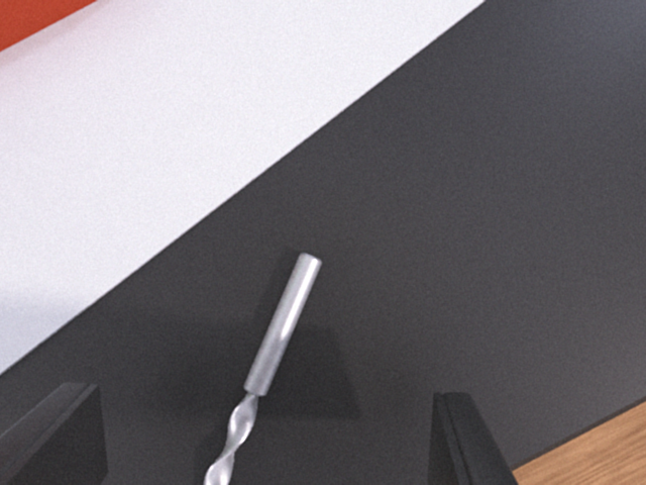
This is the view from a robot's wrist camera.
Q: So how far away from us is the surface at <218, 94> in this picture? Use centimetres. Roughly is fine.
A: 12cm.
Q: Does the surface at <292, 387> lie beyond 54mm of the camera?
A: Yes.
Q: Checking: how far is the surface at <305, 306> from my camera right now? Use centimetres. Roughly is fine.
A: 11cm.
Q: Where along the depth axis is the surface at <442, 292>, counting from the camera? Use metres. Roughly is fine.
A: 0.11m.
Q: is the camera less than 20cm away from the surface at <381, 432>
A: Yes.
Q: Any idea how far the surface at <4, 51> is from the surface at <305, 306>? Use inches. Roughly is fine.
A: 4in.
